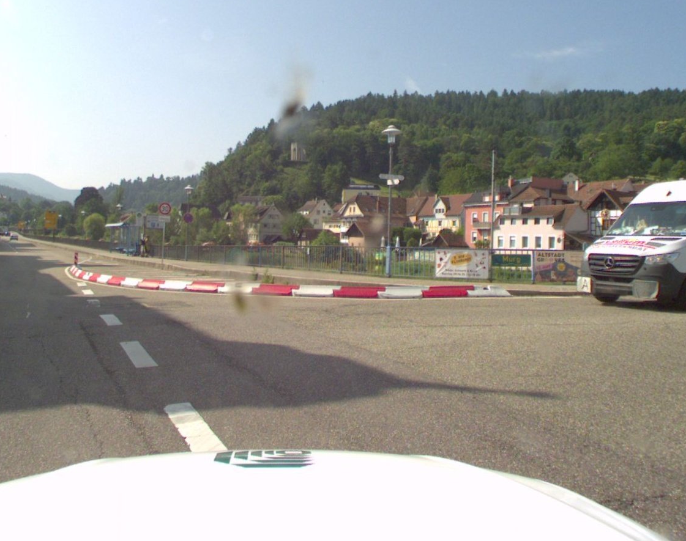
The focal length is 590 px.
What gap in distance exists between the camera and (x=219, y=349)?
23.7ft

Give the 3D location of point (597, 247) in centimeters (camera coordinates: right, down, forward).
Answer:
(498, -50, 1295)

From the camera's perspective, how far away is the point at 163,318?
31.8ft

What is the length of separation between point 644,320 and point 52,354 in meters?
8.83

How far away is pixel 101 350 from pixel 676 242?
10.3 metres

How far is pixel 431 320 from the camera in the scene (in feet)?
32.6

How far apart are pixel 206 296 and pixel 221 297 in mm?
585

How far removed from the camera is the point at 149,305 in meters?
11.5

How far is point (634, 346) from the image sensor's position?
8.04 meters

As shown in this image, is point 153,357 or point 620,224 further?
point 620,224

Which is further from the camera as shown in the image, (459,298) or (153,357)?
(459,298)

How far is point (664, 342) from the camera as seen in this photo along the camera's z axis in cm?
842

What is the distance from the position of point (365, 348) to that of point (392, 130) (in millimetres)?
11050

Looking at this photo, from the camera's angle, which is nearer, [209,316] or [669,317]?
[209,316]

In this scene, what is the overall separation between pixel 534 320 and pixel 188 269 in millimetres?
17924

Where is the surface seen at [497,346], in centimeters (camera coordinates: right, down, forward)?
(182, 90, 781)

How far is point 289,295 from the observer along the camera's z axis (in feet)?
45.7

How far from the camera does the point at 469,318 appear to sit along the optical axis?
1017cm

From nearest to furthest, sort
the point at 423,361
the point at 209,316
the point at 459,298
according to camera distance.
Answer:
the point at 423,361 < the point at 209,316 < the point at 459,298

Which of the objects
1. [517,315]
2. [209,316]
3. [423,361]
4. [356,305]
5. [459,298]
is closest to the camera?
[423,361]

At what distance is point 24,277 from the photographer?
2078cm

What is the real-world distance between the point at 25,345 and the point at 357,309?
6.07m

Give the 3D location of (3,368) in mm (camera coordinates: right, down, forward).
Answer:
(-3652, 1043, 5957)
